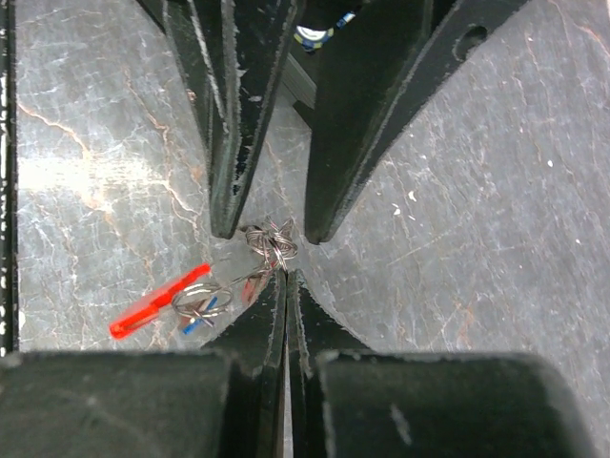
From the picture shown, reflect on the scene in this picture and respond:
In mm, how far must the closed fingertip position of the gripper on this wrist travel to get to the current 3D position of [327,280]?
234

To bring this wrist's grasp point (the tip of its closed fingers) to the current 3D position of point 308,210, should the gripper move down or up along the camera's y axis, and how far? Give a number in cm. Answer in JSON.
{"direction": "up", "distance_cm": 2.4}

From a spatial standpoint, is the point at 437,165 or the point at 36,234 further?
the point at 437,165

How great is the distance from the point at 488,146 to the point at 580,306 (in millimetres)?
217

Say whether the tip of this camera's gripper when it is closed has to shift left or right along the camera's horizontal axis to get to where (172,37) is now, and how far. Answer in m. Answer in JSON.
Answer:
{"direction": "left", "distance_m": 0.037}

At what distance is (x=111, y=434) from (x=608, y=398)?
23.94 inches

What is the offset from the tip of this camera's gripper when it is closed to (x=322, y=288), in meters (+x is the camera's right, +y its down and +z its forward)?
(0.022, 0.037, 0.228)

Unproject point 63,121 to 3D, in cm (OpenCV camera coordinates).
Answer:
(-19.2, -8.5, 32.0)

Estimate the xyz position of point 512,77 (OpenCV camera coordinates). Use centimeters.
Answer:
(24.6, -18.0, 49.5)

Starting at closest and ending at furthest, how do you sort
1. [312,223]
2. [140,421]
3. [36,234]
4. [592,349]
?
[140,421]
[312,223]
[36,234]
[592,349]

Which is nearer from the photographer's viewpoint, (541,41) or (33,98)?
(33,98)

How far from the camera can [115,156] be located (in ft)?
1.084

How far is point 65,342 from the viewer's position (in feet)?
0.987

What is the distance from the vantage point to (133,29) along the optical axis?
1.144ft

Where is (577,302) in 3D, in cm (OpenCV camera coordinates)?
(31.5, 8.6, 48.4)

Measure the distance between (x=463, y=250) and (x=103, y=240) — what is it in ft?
1.138

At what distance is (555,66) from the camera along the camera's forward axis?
0.524 meters

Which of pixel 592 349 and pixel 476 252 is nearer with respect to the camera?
pixel 476 252

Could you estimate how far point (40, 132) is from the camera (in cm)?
31.3

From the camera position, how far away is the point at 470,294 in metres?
0.434

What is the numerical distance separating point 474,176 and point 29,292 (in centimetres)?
43.3

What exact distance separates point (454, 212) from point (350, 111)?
0.342 m

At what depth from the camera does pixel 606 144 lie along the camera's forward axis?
0.538m

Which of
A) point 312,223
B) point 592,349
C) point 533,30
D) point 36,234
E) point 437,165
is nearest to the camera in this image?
point 312,223

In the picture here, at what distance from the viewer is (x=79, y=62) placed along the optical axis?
0.330 m

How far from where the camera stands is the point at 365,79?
0.123 meters

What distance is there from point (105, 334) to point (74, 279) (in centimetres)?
4.8
